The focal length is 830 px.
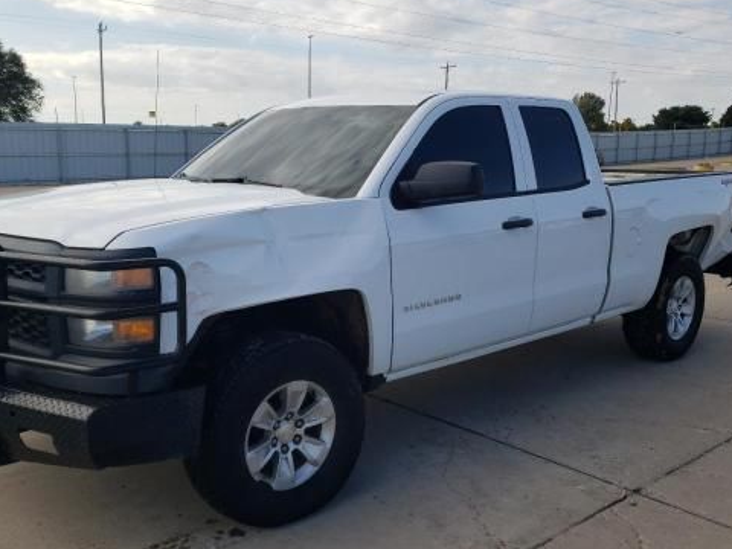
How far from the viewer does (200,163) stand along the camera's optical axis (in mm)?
5009

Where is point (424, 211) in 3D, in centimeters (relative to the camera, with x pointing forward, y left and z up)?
(413, -29, 31)

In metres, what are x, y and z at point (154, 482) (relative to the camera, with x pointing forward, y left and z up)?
(4.08, 1.05, -1.03)

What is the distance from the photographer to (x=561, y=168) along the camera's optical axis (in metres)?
5.14

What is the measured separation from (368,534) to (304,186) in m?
1.69

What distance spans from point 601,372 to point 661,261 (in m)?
0.90

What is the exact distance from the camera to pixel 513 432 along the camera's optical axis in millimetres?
4868

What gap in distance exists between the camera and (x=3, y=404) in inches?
123

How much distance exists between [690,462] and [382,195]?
2188mm

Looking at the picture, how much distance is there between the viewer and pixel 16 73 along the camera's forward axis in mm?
61348

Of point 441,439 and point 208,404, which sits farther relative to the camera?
point 441,439

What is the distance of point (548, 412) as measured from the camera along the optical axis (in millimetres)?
5227

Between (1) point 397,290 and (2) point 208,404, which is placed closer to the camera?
(2) point 208,404

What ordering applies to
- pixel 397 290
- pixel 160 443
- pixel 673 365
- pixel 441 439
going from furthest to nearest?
pixel 673 365 → pixel 441 439 → pixel 397 290 → pixel 160 443

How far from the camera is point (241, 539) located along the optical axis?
3.53m

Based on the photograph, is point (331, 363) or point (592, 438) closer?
point (331, 363)

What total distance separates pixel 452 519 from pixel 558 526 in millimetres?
467

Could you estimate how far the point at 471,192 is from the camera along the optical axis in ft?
12.7

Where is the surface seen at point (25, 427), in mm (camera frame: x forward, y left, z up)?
(3110, 1293, -581)

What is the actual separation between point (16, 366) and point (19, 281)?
0.34 meters

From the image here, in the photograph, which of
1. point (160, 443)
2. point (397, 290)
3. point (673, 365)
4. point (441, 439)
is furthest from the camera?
point (673, 365)

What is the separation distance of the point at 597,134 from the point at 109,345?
4774cm

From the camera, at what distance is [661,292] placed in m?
6.16
